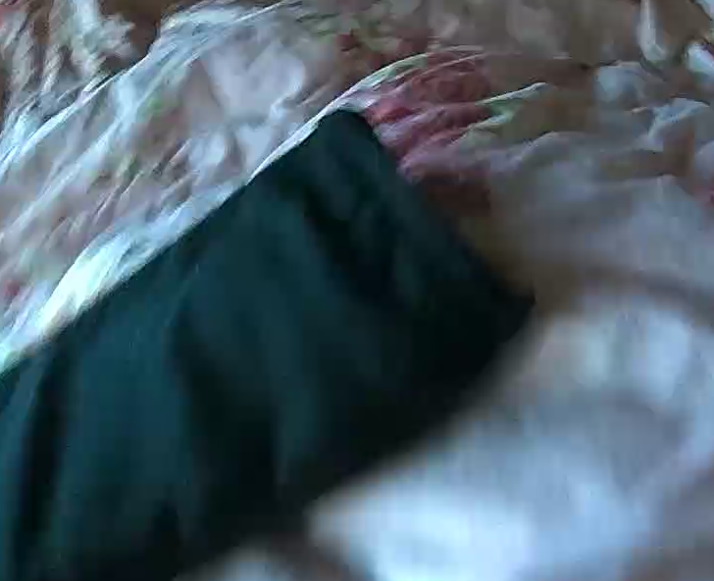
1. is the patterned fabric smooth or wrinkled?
It's wrinkled, with lots of creases.
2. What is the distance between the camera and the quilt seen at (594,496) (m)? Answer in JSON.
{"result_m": 0.122}
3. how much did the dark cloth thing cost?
can't tell from a photo
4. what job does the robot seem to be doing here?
maybe handling laundry, not certain
